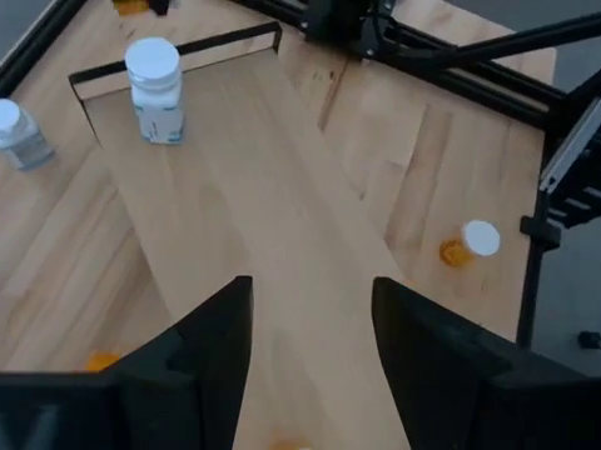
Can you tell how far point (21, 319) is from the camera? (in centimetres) 42.0 centimetres
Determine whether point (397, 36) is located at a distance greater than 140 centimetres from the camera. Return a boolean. false
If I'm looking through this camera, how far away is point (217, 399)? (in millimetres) 66 millimetres
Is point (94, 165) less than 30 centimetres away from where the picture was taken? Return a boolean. false
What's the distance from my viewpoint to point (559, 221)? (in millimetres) 828 millimetres
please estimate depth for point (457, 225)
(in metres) 0.567 metres
